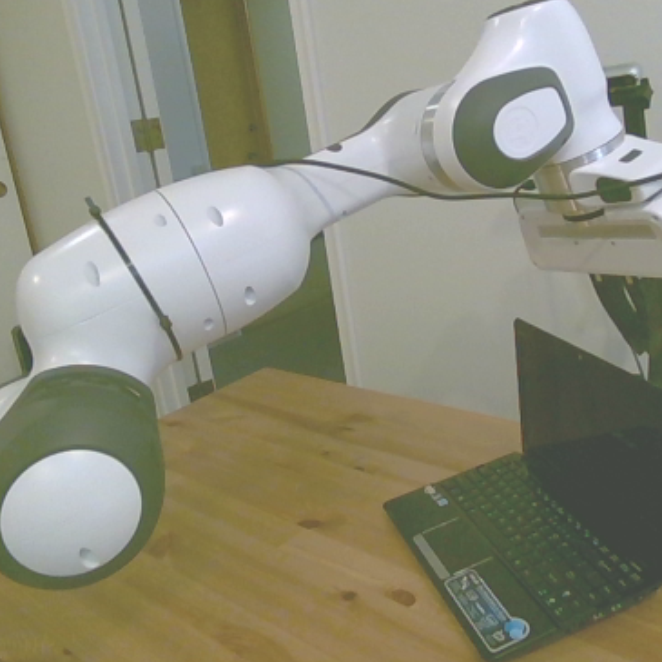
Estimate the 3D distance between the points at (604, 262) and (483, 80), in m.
0.22
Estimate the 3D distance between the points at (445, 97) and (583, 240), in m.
0.20
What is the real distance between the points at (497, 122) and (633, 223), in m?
0.16
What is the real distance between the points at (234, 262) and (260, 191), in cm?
5.3
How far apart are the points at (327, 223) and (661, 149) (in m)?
0.28
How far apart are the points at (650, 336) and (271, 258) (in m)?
0.39
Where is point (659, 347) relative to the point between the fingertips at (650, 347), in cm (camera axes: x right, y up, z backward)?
0.1, 0.2, 1.9
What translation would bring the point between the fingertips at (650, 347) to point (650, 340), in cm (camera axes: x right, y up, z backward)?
-0.9, 0.9, 2.2
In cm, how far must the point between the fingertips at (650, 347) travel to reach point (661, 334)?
2.6
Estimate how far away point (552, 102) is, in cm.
54.0
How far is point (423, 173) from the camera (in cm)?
58.9
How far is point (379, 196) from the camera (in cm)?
63.2
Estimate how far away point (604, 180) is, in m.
0.57
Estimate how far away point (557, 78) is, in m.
0.55
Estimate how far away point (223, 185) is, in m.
0.45
